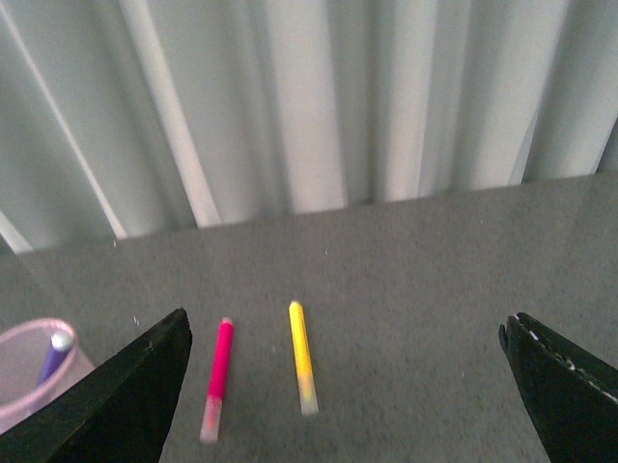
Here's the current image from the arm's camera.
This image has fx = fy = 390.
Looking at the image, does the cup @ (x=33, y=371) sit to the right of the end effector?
no
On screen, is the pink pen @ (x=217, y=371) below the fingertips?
yes
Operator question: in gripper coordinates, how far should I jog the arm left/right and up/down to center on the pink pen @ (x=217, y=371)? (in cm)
left 10.3 cm and down 25.1 cm
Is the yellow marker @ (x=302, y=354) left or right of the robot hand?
left
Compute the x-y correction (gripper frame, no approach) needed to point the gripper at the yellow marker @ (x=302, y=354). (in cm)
left 1.6 cm and down 23.7 cm
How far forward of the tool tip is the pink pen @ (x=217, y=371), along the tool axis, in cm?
19.7 cm
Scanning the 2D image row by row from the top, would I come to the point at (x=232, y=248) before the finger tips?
yes
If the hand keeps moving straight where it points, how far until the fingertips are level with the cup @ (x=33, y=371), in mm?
163 mm
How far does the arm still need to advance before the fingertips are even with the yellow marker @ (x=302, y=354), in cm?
20.9 cm
